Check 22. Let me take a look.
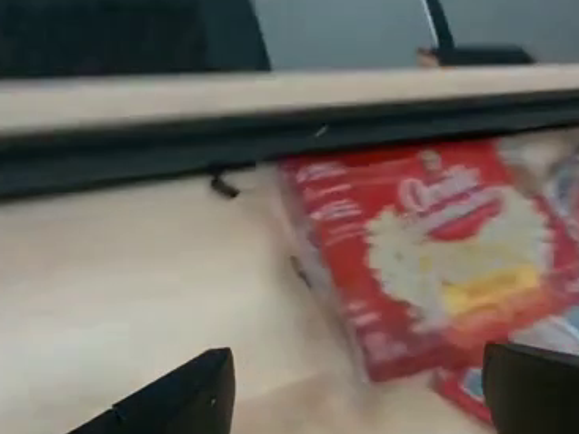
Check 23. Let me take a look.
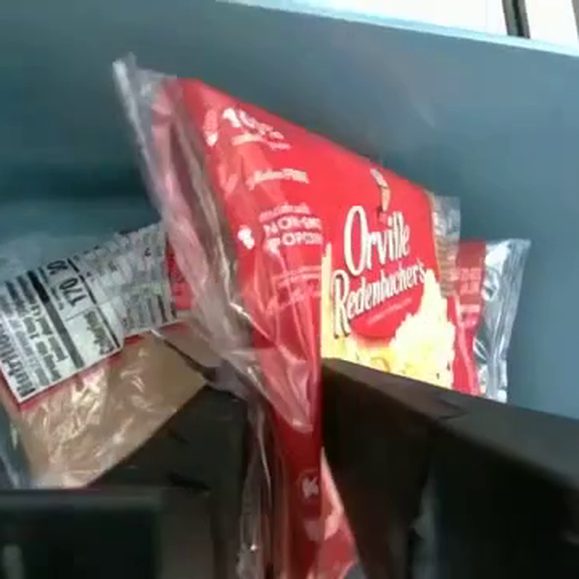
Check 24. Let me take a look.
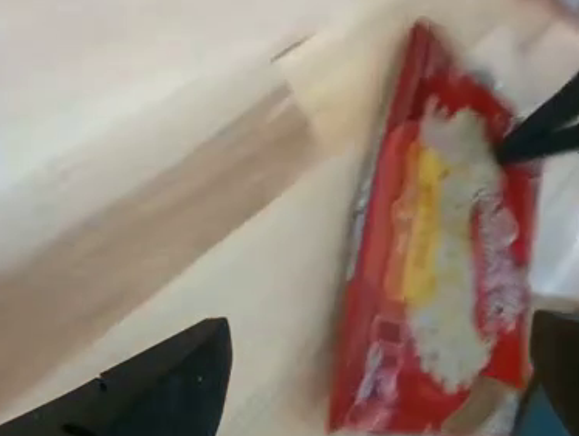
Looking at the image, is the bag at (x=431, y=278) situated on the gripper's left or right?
right

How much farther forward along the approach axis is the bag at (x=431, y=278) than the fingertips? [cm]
9.2

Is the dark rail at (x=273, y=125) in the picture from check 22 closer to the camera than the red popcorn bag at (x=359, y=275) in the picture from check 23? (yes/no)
No

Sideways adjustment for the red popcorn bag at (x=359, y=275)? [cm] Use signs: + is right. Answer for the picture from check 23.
1.8

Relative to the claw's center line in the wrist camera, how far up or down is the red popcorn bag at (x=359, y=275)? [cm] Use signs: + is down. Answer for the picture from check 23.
-2.0

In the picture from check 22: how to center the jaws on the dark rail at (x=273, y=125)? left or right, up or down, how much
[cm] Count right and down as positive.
[-2.8, -4.2]

